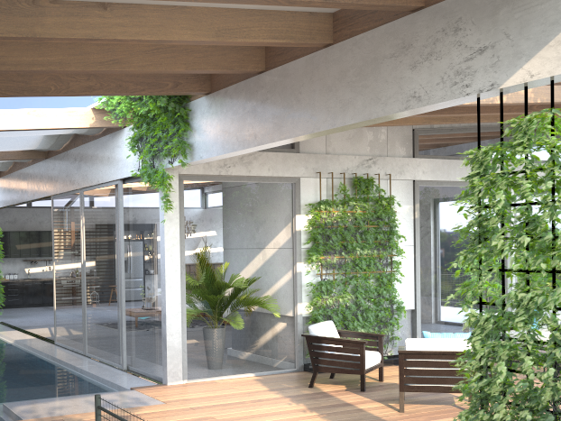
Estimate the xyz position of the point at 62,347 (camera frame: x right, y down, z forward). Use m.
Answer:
(-3.85, 2.42, 13.80)

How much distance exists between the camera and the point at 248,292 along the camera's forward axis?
10.5m

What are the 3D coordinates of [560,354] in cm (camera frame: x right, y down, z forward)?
(166, 86, 487)

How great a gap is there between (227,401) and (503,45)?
5135 millimetres

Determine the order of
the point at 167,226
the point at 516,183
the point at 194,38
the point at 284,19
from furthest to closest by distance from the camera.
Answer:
1. the point at 167,226
2. the point at 284,19
3. the point at 194,38
4. the point at 516,183

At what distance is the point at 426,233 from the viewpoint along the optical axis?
12163 mm

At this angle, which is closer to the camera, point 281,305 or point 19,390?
point 19,390

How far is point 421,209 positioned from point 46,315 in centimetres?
1192

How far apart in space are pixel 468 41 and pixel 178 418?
181 inches

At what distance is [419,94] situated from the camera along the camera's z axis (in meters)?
5.90

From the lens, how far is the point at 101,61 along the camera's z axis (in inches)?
274

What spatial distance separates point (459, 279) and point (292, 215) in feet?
10.3

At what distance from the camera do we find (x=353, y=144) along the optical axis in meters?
11.5

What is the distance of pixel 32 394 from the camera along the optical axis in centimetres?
971

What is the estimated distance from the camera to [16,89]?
7724 millimetres

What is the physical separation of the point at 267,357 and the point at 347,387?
1.42 m

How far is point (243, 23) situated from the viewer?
6.42m

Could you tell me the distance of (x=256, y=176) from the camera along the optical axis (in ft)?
34.9

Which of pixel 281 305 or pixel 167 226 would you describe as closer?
pixel 167 226

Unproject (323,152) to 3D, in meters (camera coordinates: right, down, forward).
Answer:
(0.58, -0.79, 11.24)

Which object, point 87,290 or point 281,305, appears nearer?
point 281,305

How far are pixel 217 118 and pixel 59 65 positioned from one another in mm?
2241

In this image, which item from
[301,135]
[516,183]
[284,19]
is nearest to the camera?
[516,183]
